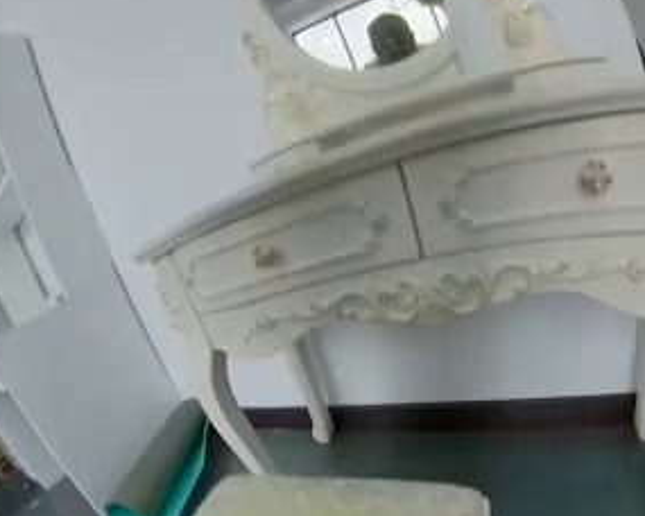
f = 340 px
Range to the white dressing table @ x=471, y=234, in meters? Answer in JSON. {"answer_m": 0.405}
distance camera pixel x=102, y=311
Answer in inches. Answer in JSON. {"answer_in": 46.7}
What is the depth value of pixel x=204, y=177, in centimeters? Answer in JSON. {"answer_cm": 99.7}
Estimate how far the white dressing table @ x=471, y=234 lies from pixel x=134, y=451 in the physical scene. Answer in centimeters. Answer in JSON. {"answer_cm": 140.0}
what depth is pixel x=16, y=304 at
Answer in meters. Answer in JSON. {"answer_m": 1.433}
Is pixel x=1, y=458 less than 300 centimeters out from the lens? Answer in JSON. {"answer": true}
